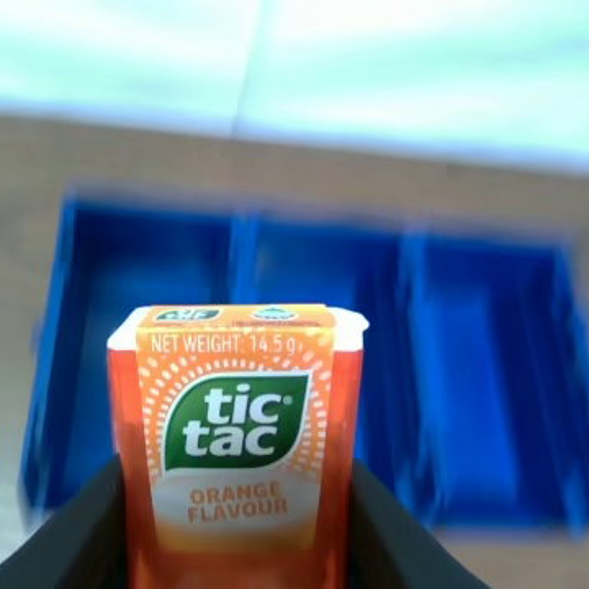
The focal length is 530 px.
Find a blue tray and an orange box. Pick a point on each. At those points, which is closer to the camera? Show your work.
Blue tray: pixel (486, 444), depth ≈ 33.5 cm
Orange box: pixel (234, 375), depth ≈ 7.3 cm
Compare the depths: 7.3 < 33.5
Closer to the camera: orange box
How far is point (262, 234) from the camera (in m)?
0.29
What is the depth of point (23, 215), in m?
0.36
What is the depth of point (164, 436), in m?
0.07
